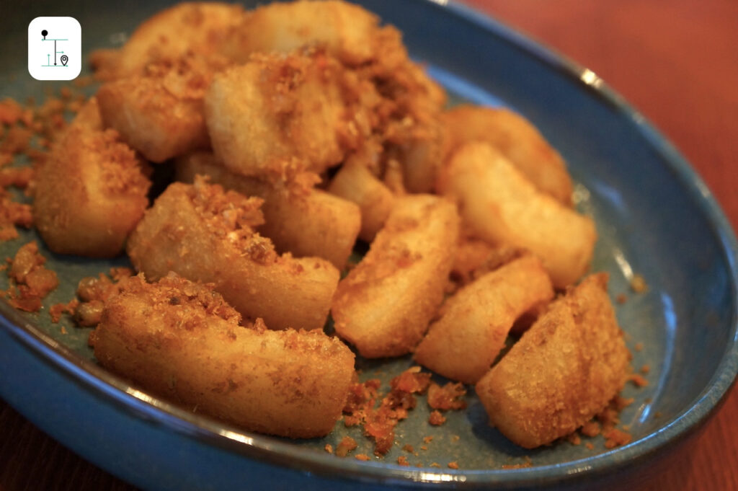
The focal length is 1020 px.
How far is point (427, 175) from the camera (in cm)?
32.1
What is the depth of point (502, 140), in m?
0.35
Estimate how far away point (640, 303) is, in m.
0.33
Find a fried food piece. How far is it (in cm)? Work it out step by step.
Location: (223, 359)
Endpoints: (103, 316), (344, 401)
Span in pixels = √((344 − 103)² + (401 − 316)²) = 256 px
Actual span ≈ 6.0 cm
Distance = focal length × actual span ÷ span in pixels = 1020 × 6.0 ÷ 256 = 23.9 cm
